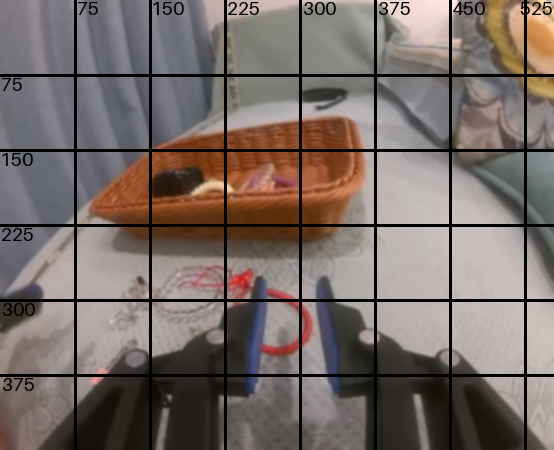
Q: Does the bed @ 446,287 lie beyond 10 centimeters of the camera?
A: yes
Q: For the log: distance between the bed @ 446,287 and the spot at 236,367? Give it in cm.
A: 16.7 centimeters
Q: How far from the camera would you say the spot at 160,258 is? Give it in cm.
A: 25.0 centimeters
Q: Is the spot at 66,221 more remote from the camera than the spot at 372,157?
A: yes
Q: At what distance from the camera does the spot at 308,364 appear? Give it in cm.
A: 14.1 centimeters
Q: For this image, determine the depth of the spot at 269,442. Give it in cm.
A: 10.5 centimeters
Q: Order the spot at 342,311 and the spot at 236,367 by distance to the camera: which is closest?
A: the spot at 236,367
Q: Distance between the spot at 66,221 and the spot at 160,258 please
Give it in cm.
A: 49.3 centimeters
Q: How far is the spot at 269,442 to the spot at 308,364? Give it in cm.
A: 5.3 centimeters
